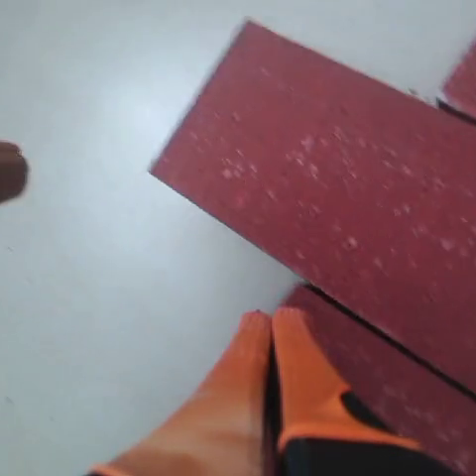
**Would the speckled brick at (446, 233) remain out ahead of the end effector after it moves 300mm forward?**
No

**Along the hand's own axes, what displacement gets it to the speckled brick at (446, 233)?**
Right: 88mm, then down: 23mm, then forward: 128mm

